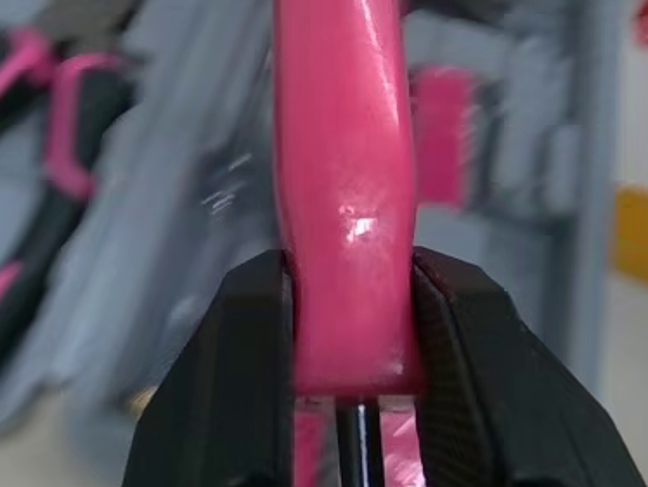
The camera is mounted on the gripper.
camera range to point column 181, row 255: 17.6 cm
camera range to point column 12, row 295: 16.2 cm
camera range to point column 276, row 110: 9.8 cm
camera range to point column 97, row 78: 18.9 cm
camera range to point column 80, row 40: 19.4 cm
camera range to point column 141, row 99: 19.2 cm
